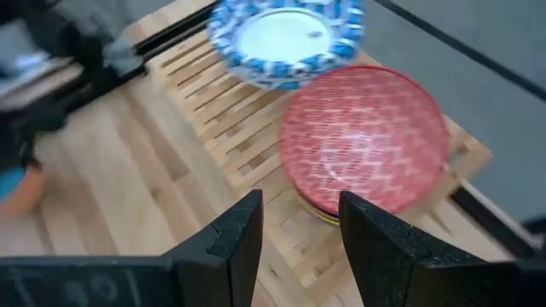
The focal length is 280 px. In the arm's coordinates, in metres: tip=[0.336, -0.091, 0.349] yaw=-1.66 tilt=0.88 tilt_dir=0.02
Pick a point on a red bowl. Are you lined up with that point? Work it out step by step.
Red bowl: pixel (364, 135)
Where the gripper would land if lowered straight down: (313, 268)
Error right in the image ~ 0.044 m
Error up in the image ~ 0.078 m
Image right, in the arm's axes = (cos(yaw), sin(yaw)) = (cos(-1.66), sin(-1.66)) = (-0.089, -0.996)
Image up, in the arm's axes = (-sin(yaw), cos(yaw)) = (0.996, -0.089)
Move = error right * image right + error up * image up = 0.044 * (-0.089, -0.996) + 0.078 * (0.996, -0.089) = (0.074, -0.051) m
Goal = tip + move = (0.336, -0.091) + (0.074, -0.051) = (0.410, -0.142) m
Distance to move = sqrt(0.074**2 + (-0.051)**2) = 0.090 m
Lined up (within 0.02 m)? 0.090 >= 0.02, so no
